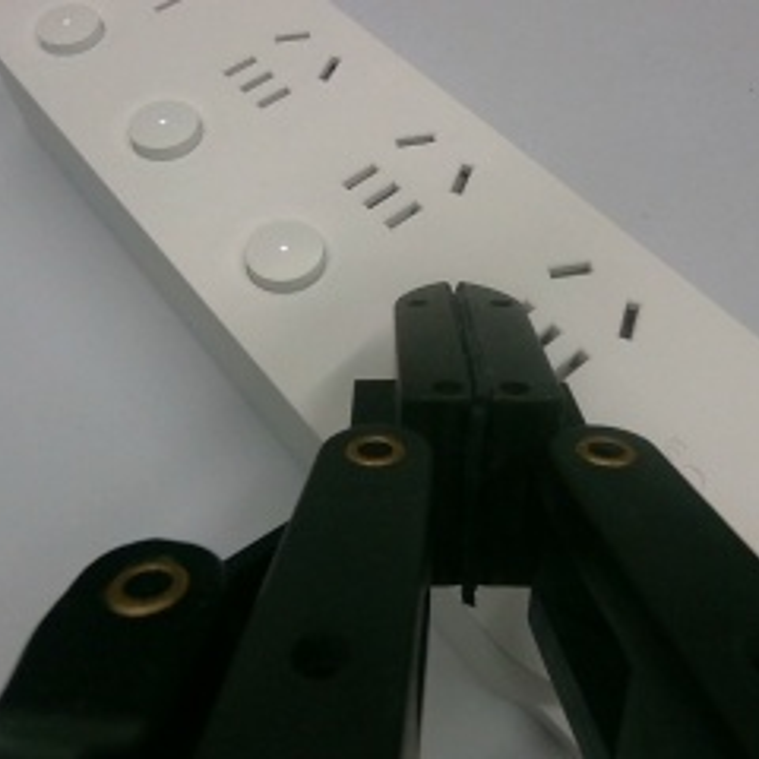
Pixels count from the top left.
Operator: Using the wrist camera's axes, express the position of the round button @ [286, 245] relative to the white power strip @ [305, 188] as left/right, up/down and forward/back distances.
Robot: Left by 0.2 cm, down by 1.3 cm and back by 0.8 cm.
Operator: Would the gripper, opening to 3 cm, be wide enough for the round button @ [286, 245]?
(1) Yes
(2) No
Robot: (1) Yes
